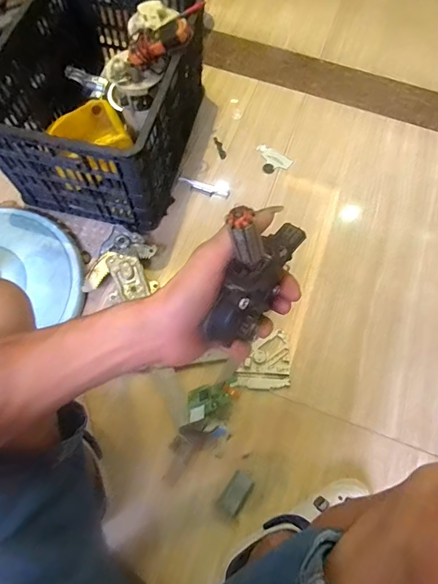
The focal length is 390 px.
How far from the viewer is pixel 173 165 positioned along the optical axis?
902 millimetres

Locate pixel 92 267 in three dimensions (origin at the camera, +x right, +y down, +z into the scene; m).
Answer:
(-0.265, -0.054, 0.818)

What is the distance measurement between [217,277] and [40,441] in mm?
234

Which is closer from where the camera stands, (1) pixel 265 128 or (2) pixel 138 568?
(2) pixel 138 568

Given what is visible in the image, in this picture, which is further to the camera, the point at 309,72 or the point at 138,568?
the point at 309,72

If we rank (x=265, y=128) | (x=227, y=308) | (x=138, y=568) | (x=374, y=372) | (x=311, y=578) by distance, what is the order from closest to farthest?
(x=227, y=308) < (x=311, y=578) < (x=138, y=568) < (x=374, y=372) < (x=265, y=128)

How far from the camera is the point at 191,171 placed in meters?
0.938

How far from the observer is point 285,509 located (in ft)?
2.337

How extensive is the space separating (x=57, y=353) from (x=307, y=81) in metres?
1.031

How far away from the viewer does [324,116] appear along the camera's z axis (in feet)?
3.264

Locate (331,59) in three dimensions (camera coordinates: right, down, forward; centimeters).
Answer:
(32.4, -66.9, 106.6)

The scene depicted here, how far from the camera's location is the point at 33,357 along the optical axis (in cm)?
29.6

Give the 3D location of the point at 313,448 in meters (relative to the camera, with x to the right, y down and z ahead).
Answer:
(0.175, 0.286, 0.751)

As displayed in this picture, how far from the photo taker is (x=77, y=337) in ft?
0.984

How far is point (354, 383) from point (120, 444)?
0.453 m

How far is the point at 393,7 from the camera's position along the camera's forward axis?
114.7cm

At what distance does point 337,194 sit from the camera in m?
0.920

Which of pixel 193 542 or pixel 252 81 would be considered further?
pixel 252 81

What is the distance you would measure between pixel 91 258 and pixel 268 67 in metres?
0.728

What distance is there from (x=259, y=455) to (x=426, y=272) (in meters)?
0.513

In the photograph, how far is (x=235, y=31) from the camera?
1107 mm

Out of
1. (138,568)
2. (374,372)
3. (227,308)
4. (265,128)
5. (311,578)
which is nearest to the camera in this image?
(227,308)

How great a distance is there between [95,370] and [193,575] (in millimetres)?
542
